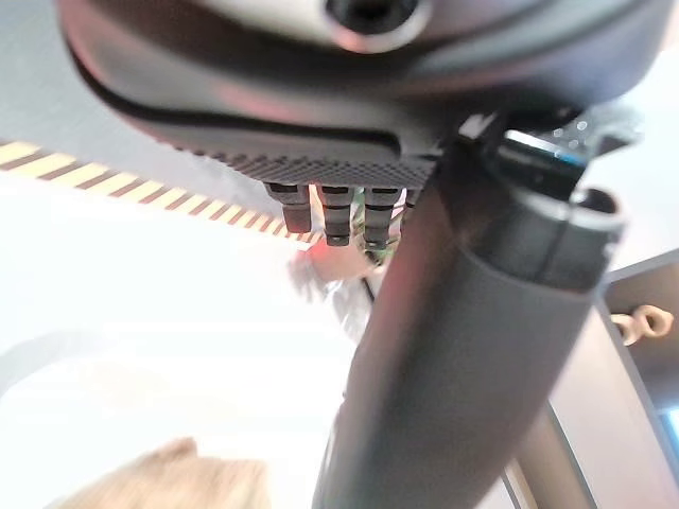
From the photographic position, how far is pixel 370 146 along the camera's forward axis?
0.06m

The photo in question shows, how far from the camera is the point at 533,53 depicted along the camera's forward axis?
4.6 centimetres

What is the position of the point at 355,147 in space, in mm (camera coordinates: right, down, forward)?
(0, -24, 65)

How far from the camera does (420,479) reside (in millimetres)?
74

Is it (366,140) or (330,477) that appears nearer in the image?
(366,140)

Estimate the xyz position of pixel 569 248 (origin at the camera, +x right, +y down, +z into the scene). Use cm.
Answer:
(3.5, -0.3, 5.3)

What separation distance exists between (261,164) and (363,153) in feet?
0.09

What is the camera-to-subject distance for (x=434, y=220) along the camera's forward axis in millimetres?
61

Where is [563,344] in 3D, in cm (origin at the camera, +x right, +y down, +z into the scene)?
(4.0, 1.5, 6.2)

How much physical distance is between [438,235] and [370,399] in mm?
40

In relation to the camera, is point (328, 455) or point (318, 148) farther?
point (328, 455)

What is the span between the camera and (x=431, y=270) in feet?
0.20

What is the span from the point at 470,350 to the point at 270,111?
0.194 feet

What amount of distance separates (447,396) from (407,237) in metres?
0.03

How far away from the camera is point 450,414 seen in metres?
0.07

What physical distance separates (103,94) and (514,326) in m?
0.09

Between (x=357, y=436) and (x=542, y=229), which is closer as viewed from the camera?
(x=542, y=229)

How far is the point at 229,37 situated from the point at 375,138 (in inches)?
1.14

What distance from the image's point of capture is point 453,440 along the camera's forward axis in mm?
70

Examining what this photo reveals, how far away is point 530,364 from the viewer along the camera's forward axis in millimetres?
63

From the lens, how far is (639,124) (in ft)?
0.19
